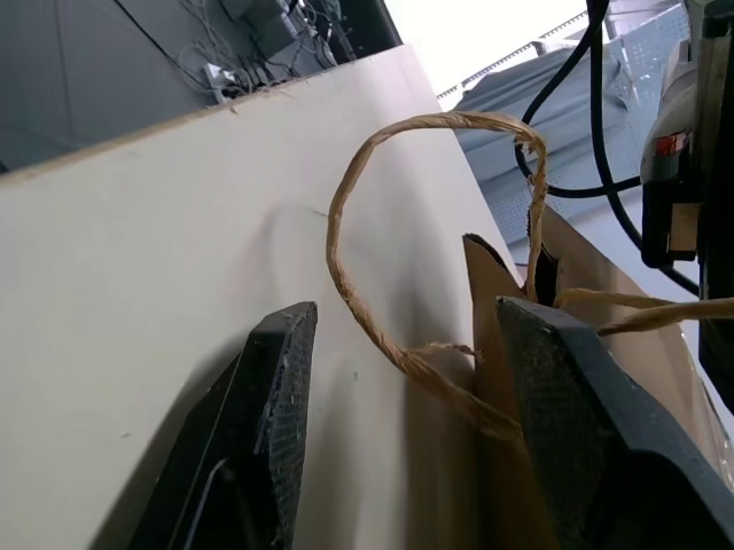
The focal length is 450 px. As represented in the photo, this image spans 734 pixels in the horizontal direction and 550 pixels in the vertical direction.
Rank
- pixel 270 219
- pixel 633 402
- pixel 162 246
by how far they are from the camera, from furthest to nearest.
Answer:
1. pixel 270 219
2. pixel 162 246
3. pixel 633 402

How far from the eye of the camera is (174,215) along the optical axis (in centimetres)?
9.2

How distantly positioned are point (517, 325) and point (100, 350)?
0.077 metres

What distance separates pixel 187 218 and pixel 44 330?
0.038 metres

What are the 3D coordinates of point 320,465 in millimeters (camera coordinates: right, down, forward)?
(-9, 43, 102)

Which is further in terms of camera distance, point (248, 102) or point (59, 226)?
point (248, 102)

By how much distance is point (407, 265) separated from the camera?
209 millimetres

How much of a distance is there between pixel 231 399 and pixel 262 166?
7.6 centimetres

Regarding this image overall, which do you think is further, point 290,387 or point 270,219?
point 270,219

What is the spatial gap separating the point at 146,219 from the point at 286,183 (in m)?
0.056

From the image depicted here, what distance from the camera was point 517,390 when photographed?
95 mm

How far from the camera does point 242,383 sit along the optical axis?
0.242 feet

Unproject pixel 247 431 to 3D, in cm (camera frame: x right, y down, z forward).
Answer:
(-1.7, 2.3, 6.6)

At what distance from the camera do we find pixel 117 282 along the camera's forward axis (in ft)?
0.251

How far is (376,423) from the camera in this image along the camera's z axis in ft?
0.431

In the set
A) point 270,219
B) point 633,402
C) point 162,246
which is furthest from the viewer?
point 270,219

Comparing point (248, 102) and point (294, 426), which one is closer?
point (294, 426)

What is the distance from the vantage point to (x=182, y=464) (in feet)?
0.213

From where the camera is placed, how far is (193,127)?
0.107 meters

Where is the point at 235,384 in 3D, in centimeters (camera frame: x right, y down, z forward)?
(-2.0, 1.8, 7.4)

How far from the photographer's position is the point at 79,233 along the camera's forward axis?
7.4 cm

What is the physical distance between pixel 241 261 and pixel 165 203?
22mm

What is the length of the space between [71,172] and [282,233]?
2.25 inches
